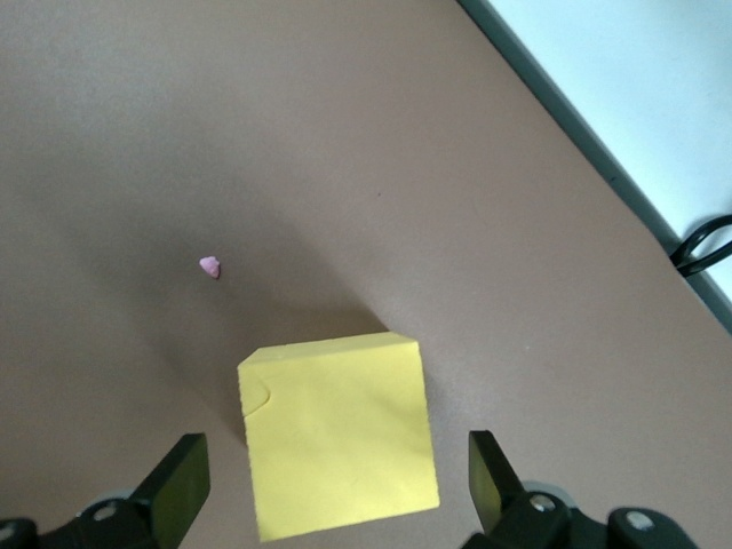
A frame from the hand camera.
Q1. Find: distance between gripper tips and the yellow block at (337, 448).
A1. 9 mm

